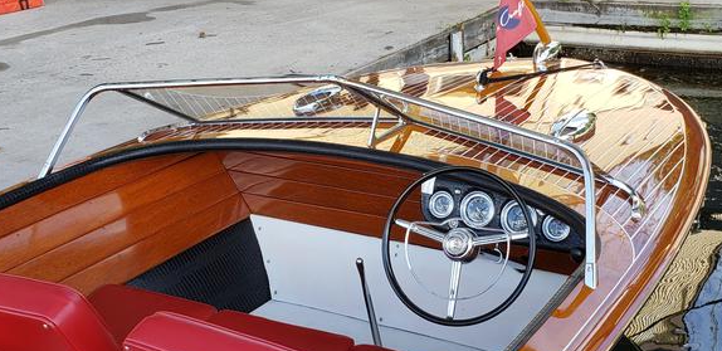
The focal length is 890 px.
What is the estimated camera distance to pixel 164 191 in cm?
305

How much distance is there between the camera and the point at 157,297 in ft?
9.46

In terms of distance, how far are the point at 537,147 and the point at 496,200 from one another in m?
0.26

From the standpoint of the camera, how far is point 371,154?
103 inches

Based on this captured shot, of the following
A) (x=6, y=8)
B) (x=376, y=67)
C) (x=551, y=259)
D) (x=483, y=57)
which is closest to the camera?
(x=551, y=259)

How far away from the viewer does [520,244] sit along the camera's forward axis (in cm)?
253

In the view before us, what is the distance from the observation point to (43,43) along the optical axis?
7.30 meters

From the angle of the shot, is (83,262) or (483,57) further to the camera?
(483,57)

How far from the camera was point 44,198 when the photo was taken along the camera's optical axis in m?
2.74

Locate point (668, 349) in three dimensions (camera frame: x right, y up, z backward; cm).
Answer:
(116, -66, -329)

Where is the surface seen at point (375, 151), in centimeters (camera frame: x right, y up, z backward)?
(4, 7, -264)

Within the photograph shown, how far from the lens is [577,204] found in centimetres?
229

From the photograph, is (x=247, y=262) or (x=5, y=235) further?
(x=247, y=262)

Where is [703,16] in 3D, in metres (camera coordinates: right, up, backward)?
(2.56, 1.19, -6.53)

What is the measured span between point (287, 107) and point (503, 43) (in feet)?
2.73

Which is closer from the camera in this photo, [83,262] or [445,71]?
[83,262]

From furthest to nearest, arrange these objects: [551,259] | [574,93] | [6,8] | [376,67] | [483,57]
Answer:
[6,8] → [483,57] → [376,67] → [574,93] → [551,259]

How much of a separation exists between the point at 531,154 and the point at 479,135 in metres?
0.20

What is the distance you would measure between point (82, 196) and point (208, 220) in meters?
0.52

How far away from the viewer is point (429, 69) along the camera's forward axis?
3.81m

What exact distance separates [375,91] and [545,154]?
53 centimetres

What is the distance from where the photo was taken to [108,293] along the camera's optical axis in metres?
2.86

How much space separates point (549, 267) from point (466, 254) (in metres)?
0.46
